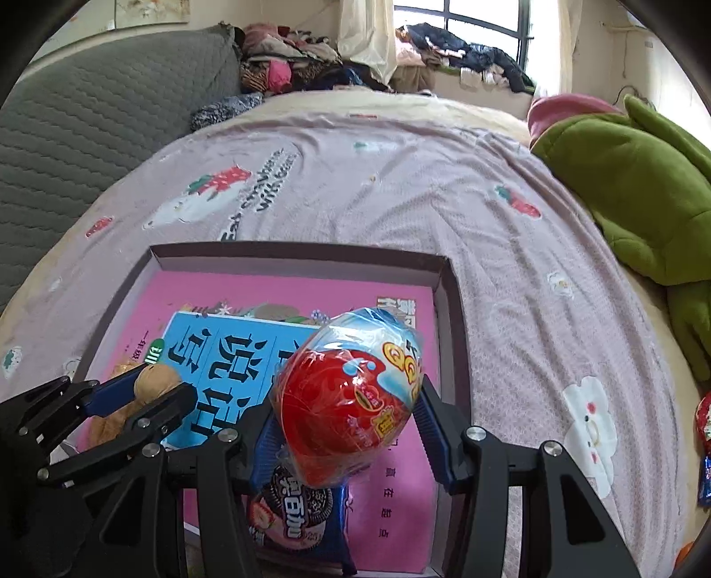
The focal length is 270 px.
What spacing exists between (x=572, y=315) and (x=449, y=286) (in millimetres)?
137

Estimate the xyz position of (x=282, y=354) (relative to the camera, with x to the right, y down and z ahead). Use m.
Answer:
(-0.050, 0.031, 0.187)

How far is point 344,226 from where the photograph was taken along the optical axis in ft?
0.908

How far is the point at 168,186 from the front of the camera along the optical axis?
1.219ft

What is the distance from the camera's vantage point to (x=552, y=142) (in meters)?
0.360

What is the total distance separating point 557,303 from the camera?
0.674 ft

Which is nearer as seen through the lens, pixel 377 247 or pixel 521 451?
pixel 521 451

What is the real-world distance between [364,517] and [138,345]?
227 millimetres

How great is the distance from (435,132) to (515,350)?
498 mm

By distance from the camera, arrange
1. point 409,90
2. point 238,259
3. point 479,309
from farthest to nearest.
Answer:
point 409,90 > point 238,259 > point 479,309

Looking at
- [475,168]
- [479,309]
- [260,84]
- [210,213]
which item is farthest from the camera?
[260,84]

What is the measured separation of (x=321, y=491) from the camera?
11.2 centimetres

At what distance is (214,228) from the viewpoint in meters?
0.283

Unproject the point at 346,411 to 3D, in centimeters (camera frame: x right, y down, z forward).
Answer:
(-0.2, 3.1, 8.1)

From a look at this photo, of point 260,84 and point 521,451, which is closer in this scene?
point 521,451

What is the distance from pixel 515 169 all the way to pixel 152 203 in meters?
0.631

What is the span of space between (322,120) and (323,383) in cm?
63.8

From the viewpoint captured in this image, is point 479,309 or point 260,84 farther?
point 260,84

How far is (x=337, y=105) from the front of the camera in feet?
2.545

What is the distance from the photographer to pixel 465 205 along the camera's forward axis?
0.974ft

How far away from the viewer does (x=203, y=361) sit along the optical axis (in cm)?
18.2

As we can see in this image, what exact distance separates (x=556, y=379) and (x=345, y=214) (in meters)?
0.261

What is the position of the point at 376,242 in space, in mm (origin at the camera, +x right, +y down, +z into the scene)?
(23, -67, 261)
